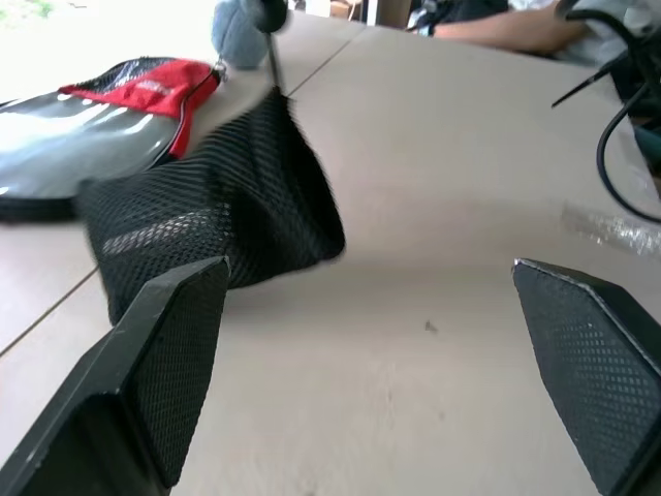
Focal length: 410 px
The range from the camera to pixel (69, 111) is 0.345 m.
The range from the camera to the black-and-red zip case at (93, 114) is 0.343 m.
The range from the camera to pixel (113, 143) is 0.314 m.
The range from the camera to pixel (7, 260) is 0.234 m.
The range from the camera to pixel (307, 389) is 0.198 m.
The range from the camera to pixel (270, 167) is 0.172 m.
